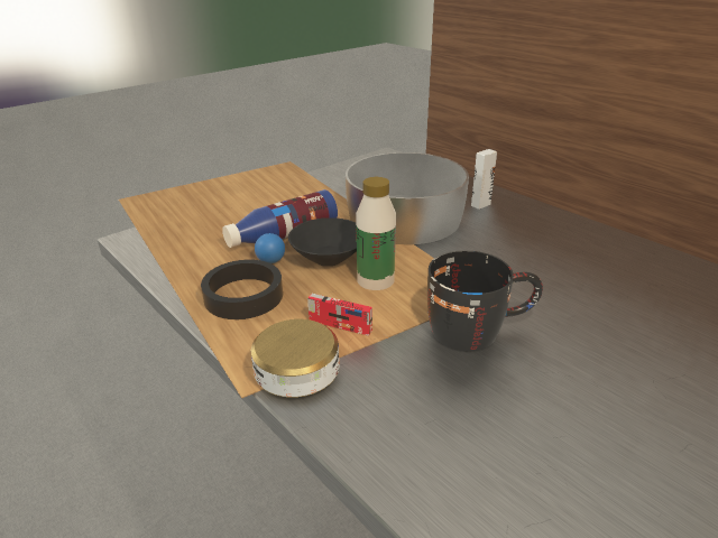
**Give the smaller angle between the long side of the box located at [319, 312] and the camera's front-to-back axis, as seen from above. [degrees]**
67 deg.

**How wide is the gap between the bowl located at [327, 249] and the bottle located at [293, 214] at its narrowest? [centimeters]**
2 centimetres.

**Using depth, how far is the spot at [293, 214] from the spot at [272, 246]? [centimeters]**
8 centimetres.

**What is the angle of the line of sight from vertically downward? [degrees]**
58 deg.

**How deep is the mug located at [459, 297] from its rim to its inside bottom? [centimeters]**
7 centimetres.

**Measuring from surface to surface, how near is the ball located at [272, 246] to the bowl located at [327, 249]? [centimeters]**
1 centimetre.

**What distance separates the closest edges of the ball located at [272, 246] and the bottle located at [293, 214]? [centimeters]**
1 centimetre.

